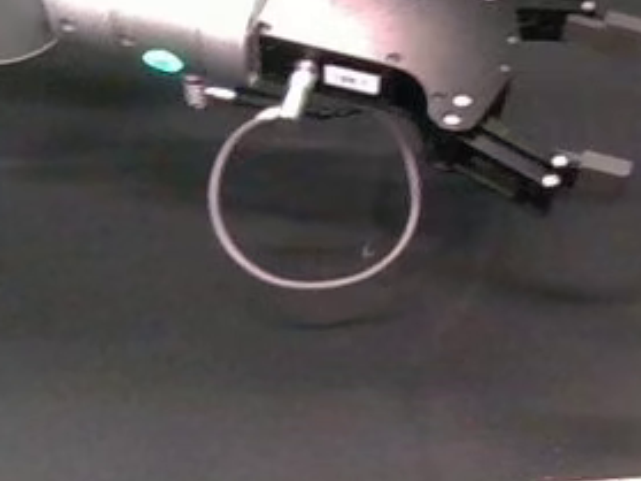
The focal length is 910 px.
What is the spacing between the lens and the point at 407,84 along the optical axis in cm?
34.3

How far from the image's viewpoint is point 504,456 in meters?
0.333

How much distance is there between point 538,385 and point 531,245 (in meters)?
0.098

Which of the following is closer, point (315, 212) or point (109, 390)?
point (109, 390)

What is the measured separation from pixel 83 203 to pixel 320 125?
139 millimetres

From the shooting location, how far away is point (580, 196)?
477mm

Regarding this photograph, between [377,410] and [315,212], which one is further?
[315,212]

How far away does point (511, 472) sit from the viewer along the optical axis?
0.326 m

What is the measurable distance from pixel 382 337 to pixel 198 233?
11.0 centimetres

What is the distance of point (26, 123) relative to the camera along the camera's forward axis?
521 millimetres

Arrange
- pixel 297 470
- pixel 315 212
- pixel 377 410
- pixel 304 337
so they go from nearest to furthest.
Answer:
pixel 297 470
pixel 377 410
pixel 304 337
pixel 315 212

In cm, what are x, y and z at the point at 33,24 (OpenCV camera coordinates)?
(-11.0, -8.3, 38.2)

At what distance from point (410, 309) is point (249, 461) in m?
0.107

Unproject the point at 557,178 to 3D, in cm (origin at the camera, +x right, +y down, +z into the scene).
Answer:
(8.5, -2.2, 31.8)

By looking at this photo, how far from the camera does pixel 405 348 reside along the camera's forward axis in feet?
1.248

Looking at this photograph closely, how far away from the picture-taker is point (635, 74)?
0.600 m

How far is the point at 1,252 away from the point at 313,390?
164 mm

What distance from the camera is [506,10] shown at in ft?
1.170

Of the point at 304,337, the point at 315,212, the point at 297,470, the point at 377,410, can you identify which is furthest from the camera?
the point at 315,212

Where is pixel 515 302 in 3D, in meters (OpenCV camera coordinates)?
(0.089, 0.028, 0.406)

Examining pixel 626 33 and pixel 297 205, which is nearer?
pixel 626 33

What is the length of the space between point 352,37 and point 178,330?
140 millimetres

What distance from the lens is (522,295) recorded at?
1.343 feet
